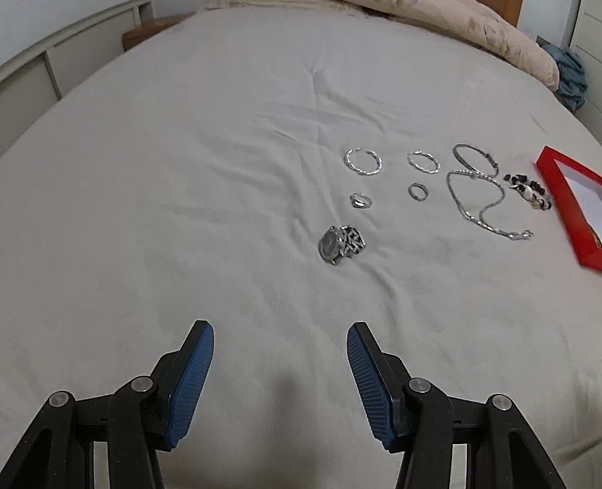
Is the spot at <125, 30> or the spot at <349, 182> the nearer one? the spot at <349, 182>
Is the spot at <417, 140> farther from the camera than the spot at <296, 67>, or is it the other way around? the spot at <296, 67>
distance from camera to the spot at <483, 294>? ~20.4 cm
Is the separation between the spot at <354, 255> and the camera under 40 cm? yes
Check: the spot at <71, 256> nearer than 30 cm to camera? yes
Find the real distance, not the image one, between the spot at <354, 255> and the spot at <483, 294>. ~11.4 cm
